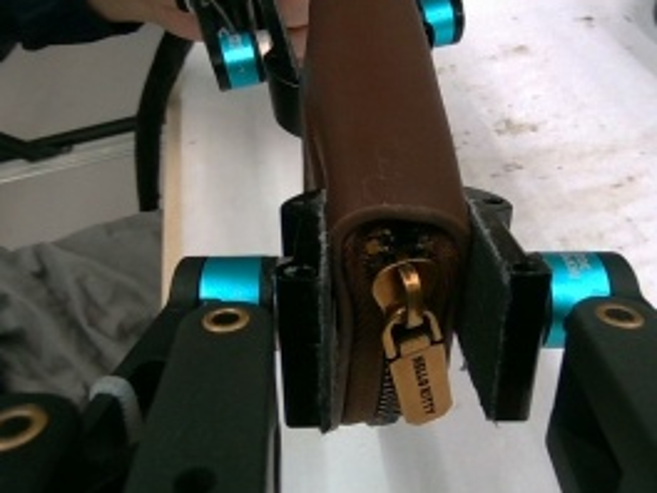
What distance is the wallet at pixel (382,125) from the camera at (centimeters)?
=> 10.8 cm
Say whether the spot at (237,63) sits closer to the lens than the spot at (406,187) does. Write 1 for yes and 0 for no.
=> 0
What margin of depth does the spot at (130,125) have over the spot at (613,140) (centimeters)?
=> 146.5 cm
Estimate the distance that separates the spot at (613,140) and the wallet at pixel (382,125). Give it in centimeters.
=> 19.3 cm
Checking: how far is the spot at (38,63) from my camera right now (centimeters)?
=> 214.4 cm
Depth check: is the spot at (349,41) in front of the spot at (125,148) from the camera's point of view? Write 1 for yes and 0 for no.
=> 1
